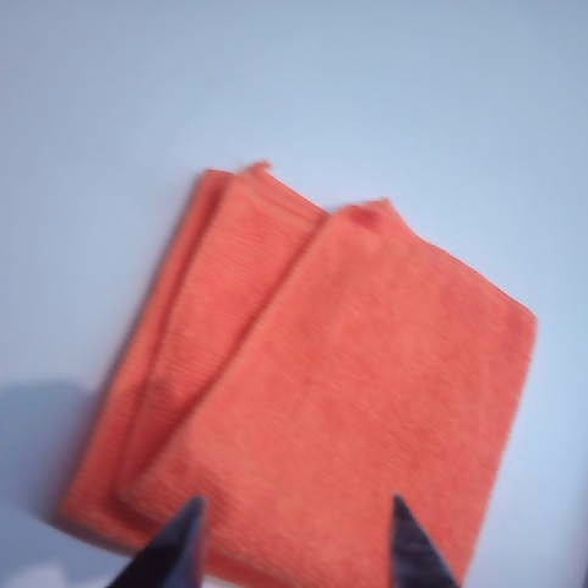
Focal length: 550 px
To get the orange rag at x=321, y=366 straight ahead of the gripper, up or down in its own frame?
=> down
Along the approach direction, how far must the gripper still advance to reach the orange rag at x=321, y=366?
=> approx. 11.7 cm
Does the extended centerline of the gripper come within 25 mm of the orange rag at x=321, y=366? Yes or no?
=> no
